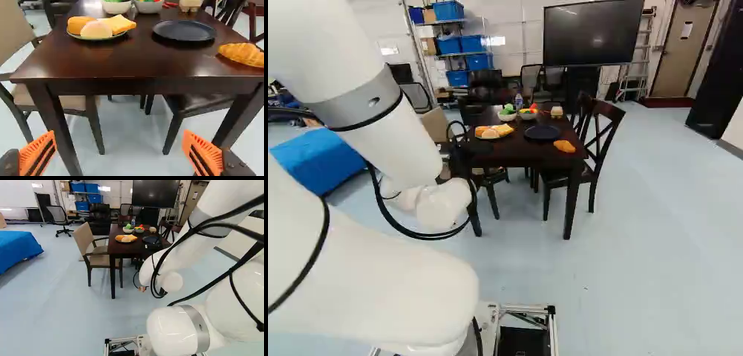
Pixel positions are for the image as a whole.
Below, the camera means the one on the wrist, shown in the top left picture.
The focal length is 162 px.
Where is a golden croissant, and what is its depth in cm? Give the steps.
Position in the image: (246, 55)
Edge pixels: (242, 64), (249, 42)
Size in the image = sqrt((249 - 242)^2 + (64 - 42)^2) = 23 px
Physical size ≈ 6.8 cm
Depth = focal length * physical size / size in the image = 162 * 6.8 / 23 = 47.9 cm
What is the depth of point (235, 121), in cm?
57.1
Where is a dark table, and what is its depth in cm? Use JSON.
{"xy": [148, 68], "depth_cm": 46.4}
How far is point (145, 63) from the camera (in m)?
0.486
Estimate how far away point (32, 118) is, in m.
1.241
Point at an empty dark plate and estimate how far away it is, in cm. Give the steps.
Position in the image: (183, 32)
Edge pixels: (152, 32), (215, 32)
Size in the image = 215 - 152 = 63 px
Physical size ≈ 25.0 cm
Depth = focal length * physical size / size in the image = 162 * 25.0 / 63 = 64.3 cm
